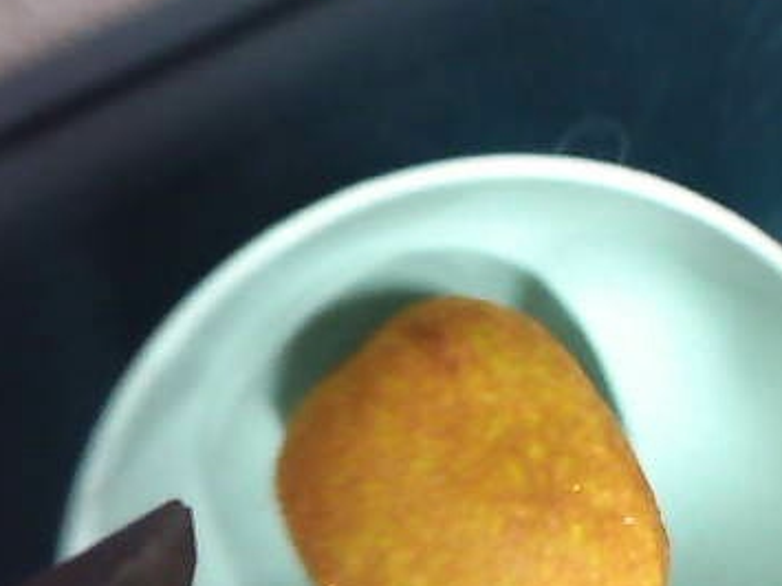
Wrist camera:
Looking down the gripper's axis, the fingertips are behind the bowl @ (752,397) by 55 mm.
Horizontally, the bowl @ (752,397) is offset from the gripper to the right.
